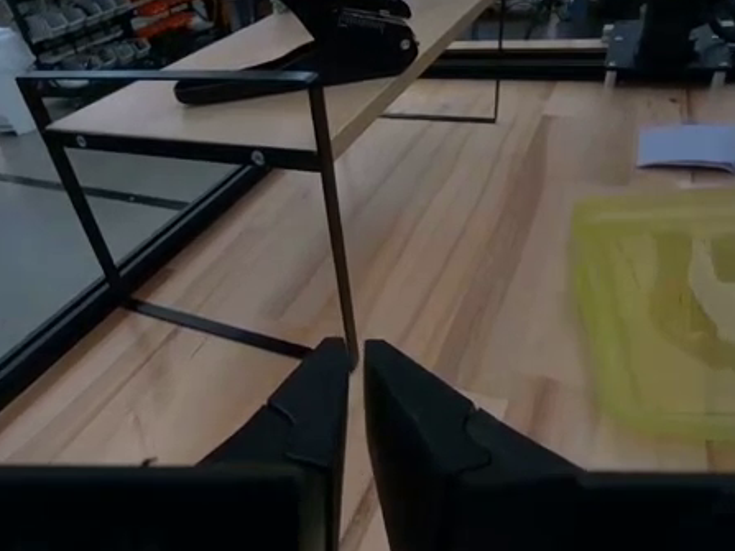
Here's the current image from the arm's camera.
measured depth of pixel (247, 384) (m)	0.340
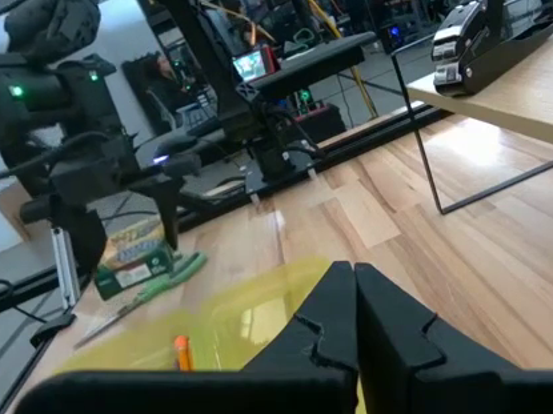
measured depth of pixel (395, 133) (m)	0.761
